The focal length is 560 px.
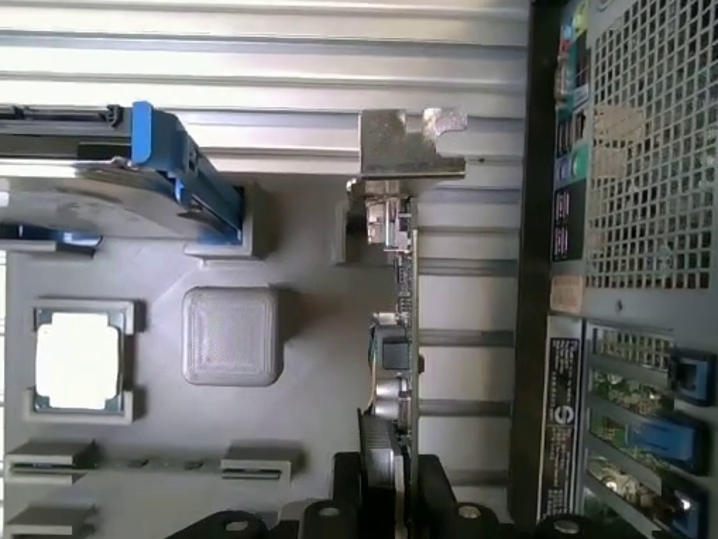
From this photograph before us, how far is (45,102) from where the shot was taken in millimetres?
309

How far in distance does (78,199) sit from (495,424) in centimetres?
23.5

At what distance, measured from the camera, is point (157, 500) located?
0.290 meters

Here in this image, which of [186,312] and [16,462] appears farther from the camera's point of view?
[16,462]

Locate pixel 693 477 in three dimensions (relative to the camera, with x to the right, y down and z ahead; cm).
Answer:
(10.0, 6.2, 16.3)

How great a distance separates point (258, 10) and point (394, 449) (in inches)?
10.45

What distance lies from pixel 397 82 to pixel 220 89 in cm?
9.7

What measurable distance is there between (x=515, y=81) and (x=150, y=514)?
1.014 ft

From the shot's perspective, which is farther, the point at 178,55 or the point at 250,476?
the point at 178,55

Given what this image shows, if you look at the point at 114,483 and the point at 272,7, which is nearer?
the point at 114,483

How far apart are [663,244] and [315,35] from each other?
21.2cm

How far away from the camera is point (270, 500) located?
29.0cm

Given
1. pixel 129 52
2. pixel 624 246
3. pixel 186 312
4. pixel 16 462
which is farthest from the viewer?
pixel 129 52

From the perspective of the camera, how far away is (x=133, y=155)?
140 mm

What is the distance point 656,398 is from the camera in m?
0.187

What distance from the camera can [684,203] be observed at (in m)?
0.180

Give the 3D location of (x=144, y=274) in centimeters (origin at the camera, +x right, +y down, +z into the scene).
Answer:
(-11.5, 0.3, 29.6)

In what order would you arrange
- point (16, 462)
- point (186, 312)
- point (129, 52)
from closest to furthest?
1. point (186, 312)
2. point (16, 462)
3. point (129, 52)

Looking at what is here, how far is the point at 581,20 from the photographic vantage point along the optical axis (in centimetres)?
26.7

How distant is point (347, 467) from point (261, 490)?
0.157 m

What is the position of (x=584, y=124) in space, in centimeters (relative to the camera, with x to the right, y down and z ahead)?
(10.3, -6.6, 26.0)

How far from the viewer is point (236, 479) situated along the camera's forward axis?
27.1cm

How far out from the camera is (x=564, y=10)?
286 mm
